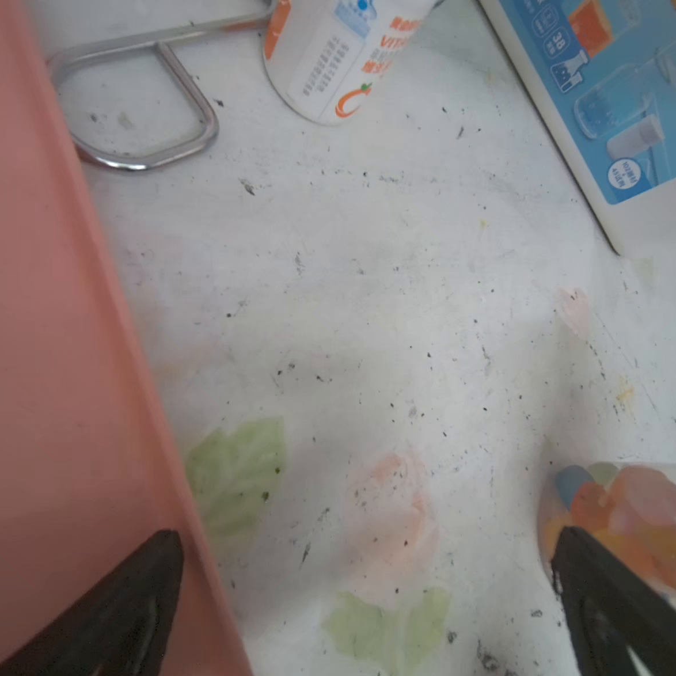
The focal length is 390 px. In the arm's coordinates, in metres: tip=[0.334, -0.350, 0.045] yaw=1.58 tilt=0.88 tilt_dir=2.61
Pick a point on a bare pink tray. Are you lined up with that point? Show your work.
Bare pink tray: at (11, 476)
Where the gripper would land, going straight down: (306, 524)
Gap right in the picture ~ -0.077 m
Gap up in the picture ~ 0.017 m
Picture right, in the arm's axes = (cos(yaw), sin(yaw)) = (cos(1.58), sin(1.58)) = (-0.009, 1.000)
Picture up, in the arm's axes = (-sin(yaw), cos(yaw)) = (-1.000, -0.009)
Move = gap right * picture right + gap up * picture up = -0.077 * (-0.009, 1.000) + 0.017 * (-1.000, -0.009) = (-0.016, -0.077) m
Goal = tip + move = (0.334, -0.350) + (-0.016, -0.077) = (0.318, -0.427) m
Length of the move = sqrt((-0.016)**2 + (-0.077)**2) = 0.079 m
Lined up (within 0.02 m)? 0.079 >= 0.02, so no
